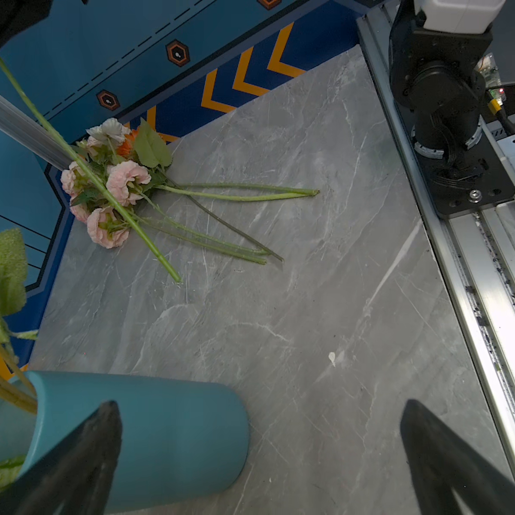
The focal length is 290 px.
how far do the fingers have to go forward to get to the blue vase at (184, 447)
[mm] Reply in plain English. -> The blue vase at (184, 447) lies ahead of the gripper tips, along the gripper axis, by 79 mm.
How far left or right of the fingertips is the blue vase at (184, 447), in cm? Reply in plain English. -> The lateral move that lines the hand up with the blue vase at (184, 447) is 5.9 cm to the left.
